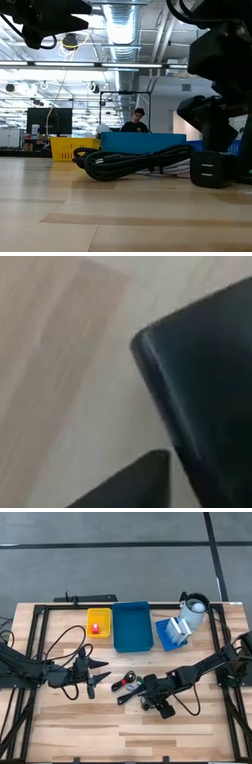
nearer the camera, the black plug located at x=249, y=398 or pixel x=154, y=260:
black plug located at x=249, y=398
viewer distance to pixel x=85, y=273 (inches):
5
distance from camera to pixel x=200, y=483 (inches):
4
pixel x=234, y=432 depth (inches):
4
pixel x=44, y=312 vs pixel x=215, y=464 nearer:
pixel x=215, y=464
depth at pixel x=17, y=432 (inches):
5
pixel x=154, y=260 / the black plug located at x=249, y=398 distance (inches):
2
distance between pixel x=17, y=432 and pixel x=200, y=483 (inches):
2
